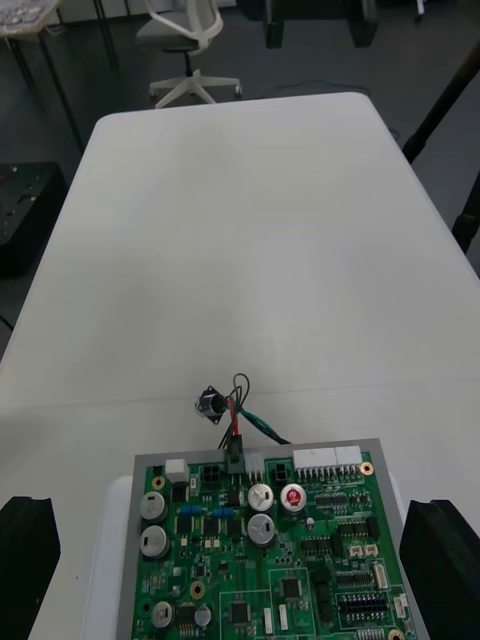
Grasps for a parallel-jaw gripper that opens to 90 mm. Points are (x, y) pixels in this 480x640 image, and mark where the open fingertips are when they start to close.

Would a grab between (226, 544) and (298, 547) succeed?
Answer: Yes

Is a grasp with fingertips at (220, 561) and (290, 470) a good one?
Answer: No

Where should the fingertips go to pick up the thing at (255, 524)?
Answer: [[251, 475], [271, 563]]

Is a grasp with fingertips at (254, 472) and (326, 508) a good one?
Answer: No

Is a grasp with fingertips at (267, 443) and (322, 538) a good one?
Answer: Yes

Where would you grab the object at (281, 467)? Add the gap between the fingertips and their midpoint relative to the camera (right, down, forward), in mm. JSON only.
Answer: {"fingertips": [[272, 443], [308, 545]], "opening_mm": 73, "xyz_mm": [39, 120, 277]}

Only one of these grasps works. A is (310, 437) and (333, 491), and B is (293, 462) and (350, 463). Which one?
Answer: A

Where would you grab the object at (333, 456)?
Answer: [[321, 434], [332, 493]]

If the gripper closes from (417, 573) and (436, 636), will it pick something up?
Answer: No

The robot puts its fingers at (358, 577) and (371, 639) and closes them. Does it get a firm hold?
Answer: Yes

